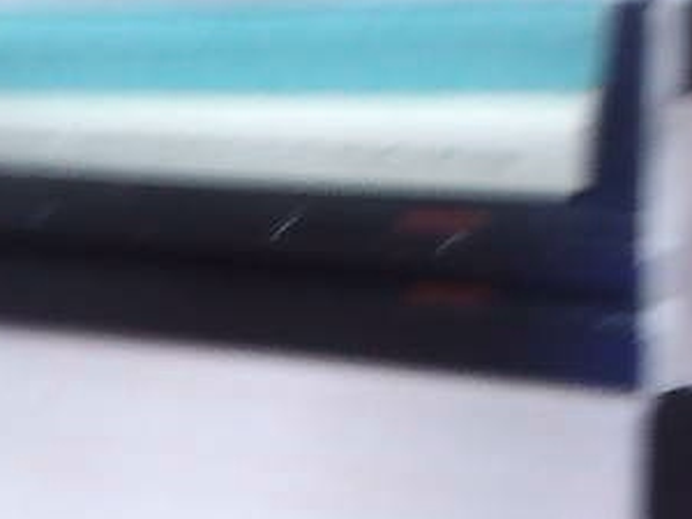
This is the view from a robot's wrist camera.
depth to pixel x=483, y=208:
30.7 cm.
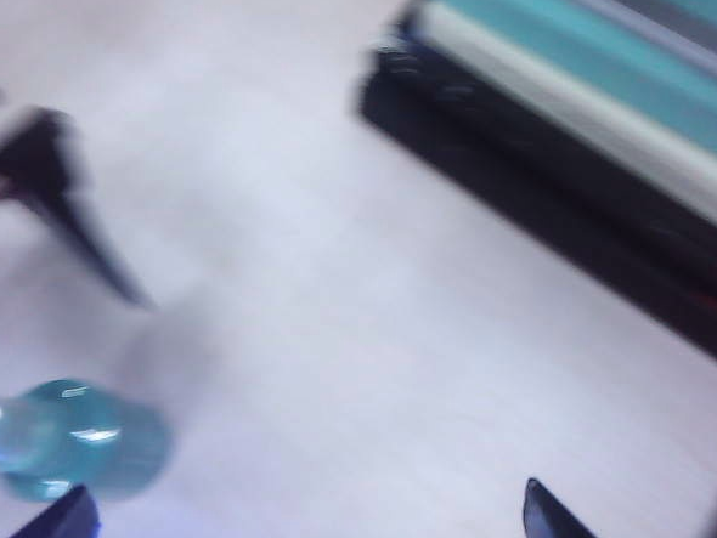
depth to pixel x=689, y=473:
27.1 cm.
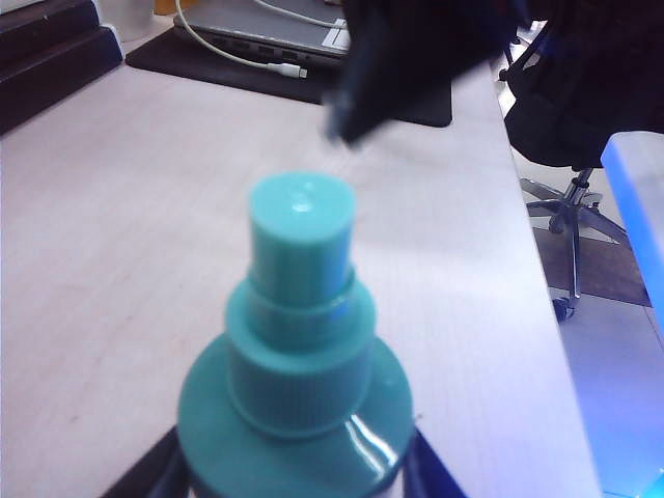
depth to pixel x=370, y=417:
8.5 cm.
